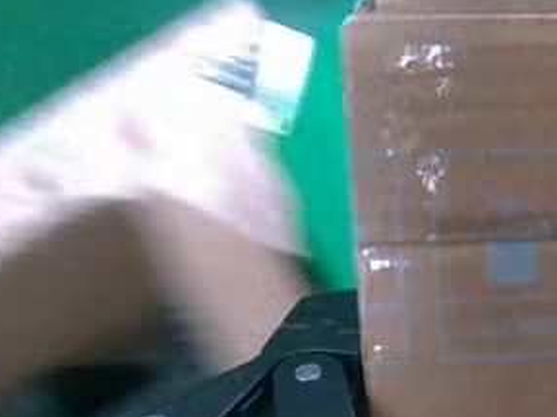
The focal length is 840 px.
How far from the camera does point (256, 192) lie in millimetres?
566

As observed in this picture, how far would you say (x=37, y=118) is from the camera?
2.077 feet

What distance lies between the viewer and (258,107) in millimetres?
591

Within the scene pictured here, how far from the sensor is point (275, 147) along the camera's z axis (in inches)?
23.02

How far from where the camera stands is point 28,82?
63.9cm

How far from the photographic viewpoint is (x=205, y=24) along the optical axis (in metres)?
0.607

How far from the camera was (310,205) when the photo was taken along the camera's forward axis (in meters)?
0.572

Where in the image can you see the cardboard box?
(540, 321)

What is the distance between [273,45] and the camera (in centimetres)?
59.2
